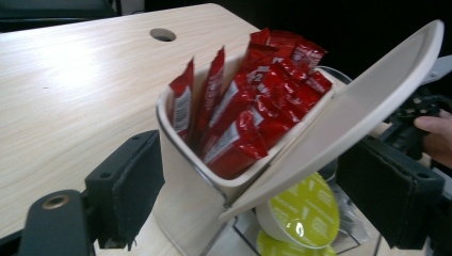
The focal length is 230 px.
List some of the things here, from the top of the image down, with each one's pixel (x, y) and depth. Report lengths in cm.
red snack packet: [260, 37], 18.0 cm
red snack packet: [306, 51], 19.9 cm
red snack packet: [317, 80], 20.5 cm
red snack packet: [210, 92], 14.4 cm
red snack packet: [239, 95], 13.6 cm
red snack packet: [179, 114], 12.9 cm
red snack packet: [271, 123], 13.3 cm
red snack packet: [241, 145], 11.9 cm
white plastic container: [306, 214], 13.5 cm

